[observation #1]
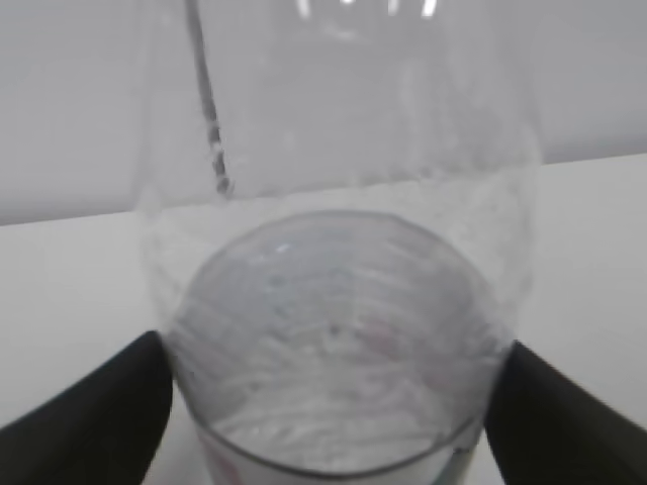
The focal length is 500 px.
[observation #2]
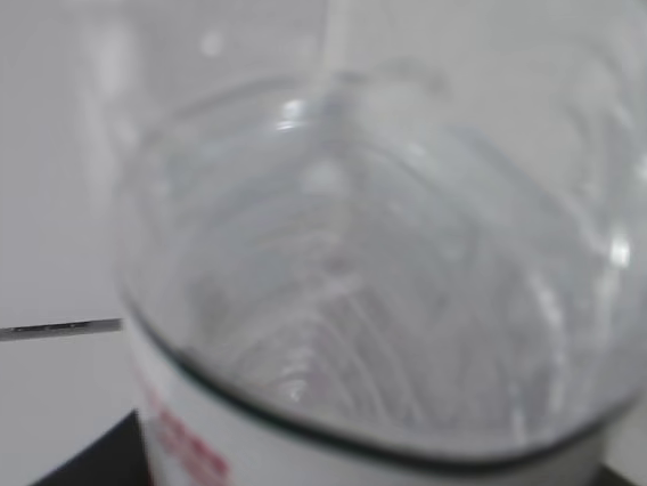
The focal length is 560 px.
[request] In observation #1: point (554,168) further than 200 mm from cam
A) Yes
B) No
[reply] A) Yes
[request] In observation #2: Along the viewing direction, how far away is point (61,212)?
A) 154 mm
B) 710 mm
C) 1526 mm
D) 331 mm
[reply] D) 331 mm
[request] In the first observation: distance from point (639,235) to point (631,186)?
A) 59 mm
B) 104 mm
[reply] A) 59 mm
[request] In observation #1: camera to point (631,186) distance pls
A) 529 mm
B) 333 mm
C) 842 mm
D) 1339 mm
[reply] B) 333 mm
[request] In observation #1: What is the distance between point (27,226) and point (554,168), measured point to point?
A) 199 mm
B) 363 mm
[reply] B) 363 mm
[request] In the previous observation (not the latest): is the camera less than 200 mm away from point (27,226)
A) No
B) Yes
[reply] A) No
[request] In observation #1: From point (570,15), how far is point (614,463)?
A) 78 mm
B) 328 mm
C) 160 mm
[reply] B) 328 mm
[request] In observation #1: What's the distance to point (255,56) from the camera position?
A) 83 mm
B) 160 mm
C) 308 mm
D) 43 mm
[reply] C) 308 mm
